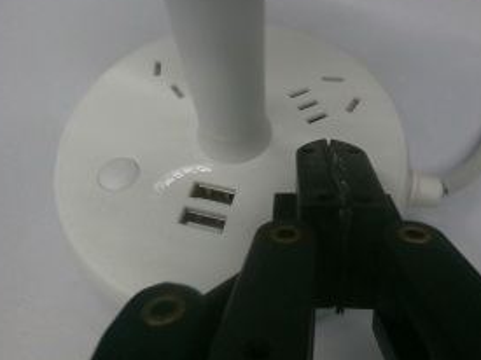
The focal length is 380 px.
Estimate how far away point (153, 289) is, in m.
0.061
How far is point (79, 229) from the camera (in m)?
0.109
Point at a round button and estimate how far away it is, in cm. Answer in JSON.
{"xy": [119, 170], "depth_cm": 11.9}
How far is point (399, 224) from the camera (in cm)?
7.6
